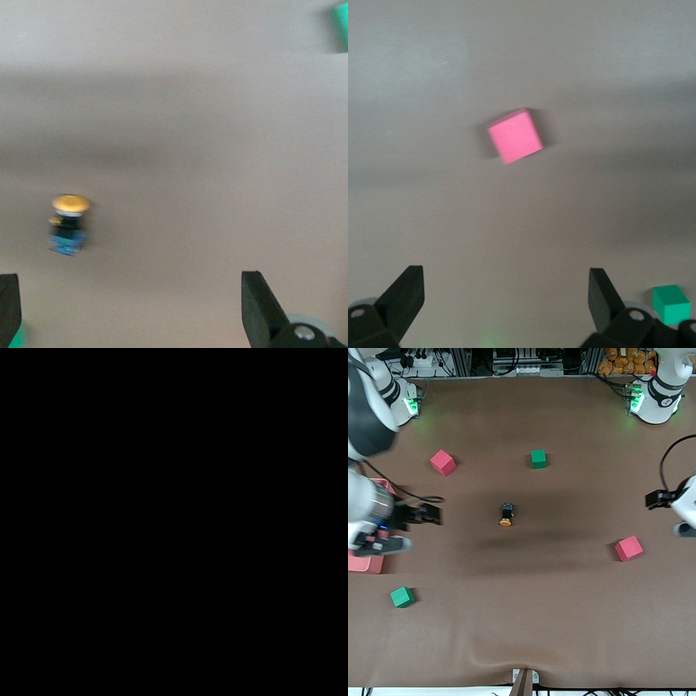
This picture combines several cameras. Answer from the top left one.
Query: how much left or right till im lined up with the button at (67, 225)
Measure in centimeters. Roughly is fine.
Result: left 11 cm
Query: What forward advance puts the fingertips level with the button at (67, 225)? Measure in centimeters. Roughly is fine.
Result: 34 cm
